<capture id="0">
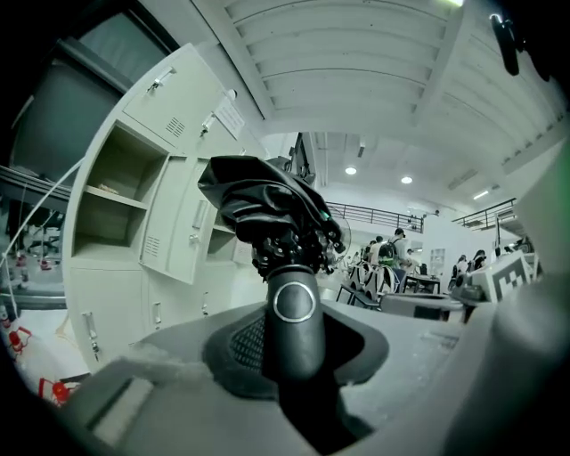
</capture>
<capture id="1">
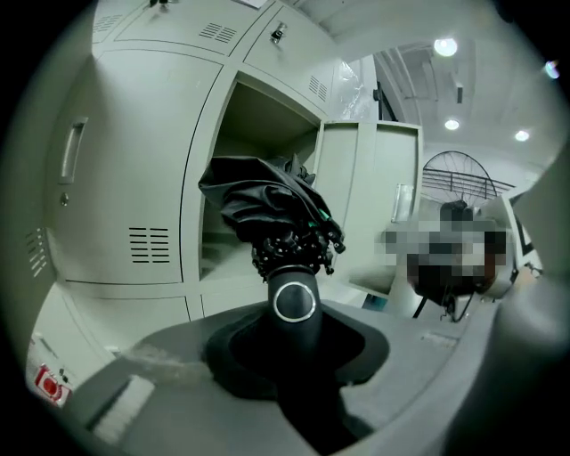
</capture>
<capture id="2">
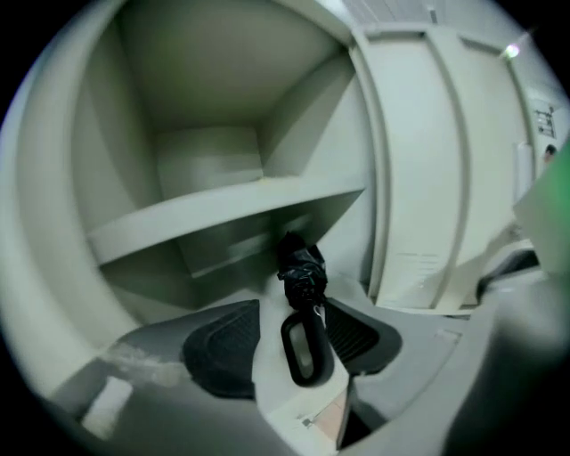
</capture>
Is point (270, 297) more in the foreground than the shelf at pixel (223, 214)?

nope

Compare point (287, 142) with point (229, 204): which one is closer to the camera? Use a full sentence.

Looking at point (287, 142) and point (229, 204), what sits nearer the lens is point (229, 204).

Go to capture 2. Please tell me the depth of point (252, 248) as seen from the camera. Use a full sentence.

By my estimate, point (252, 248) is 0.449 meters from the camera.

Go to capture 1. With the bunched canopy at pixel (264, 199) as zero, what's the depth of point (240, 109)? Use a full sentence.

Point (240, 109) is more remote from the camera than the bunched canopy at pixel (264, 199) by 0.211 meters.

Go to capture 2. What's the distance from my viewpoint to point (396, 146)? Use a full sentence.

Seen from the camera, point (396, 146) lies at a depth of 0.117 meters.

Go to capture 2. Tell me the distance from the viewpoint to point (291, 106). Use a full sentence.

Point (291, 106) appears at a camera distance of 0.244 meters.

